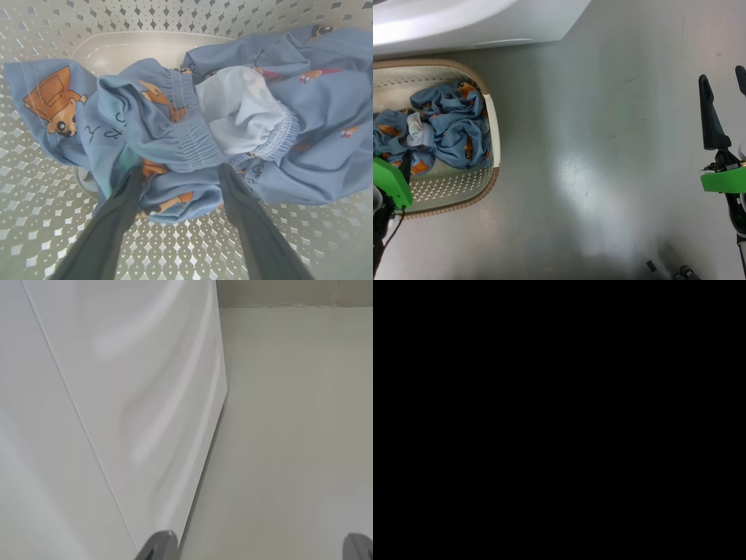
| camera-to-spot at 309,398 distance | 24.6 inches |
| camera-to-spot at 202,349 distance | 19.7 inches |
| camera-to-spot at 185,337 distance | 17.6 inches |
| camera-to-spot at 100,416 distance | 11.2 inches |
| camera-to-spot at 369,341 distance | 28.9 inches |
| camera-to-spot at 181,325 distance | 16.9 inches |
